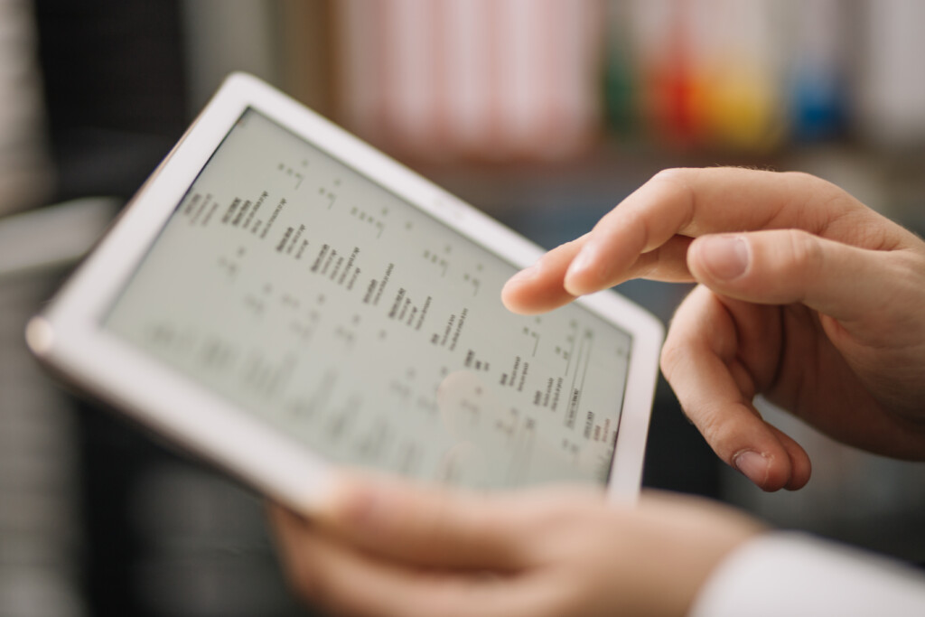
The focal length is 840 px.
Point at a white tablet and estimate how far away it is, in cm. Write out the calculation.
Location: (341, 319)
Opposite edges: (97, 249), (647, 416)
Apparent span = √((647 - 97)² + (416 - 249)²) = 575 px
Actual span ≈ 19.5 cm
Depth = focal length × actual span / apparent span = 840 × 19.5 / 575 = 28.5 cm
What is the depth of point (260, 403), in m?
0.240
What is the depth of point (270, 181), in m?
0.314
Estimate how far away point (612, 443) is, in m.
0.315
